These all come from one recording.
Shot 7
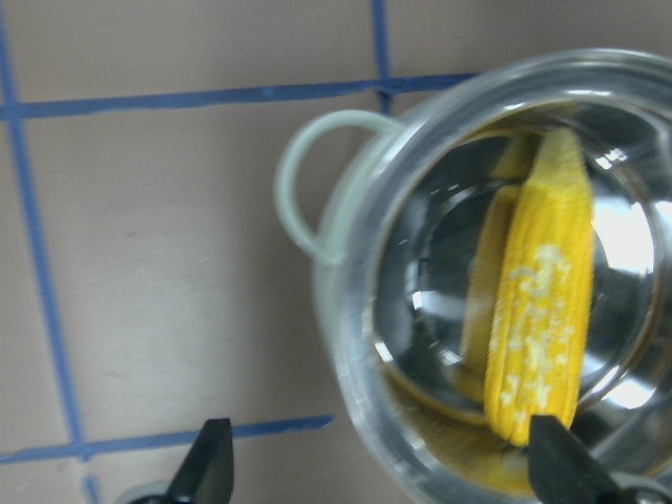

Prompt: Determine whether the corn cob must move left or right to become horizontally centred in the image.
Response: left

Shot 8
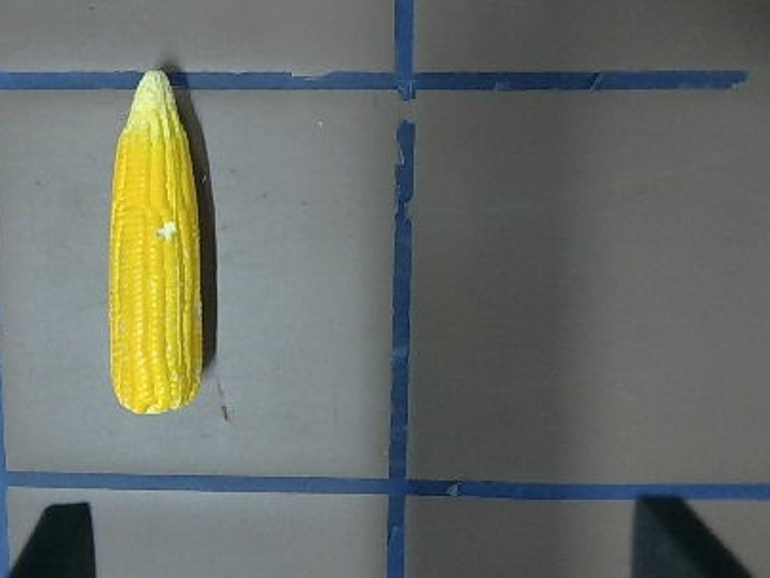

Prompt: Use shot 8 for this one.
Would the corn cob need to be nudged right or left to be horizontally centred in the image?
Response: right

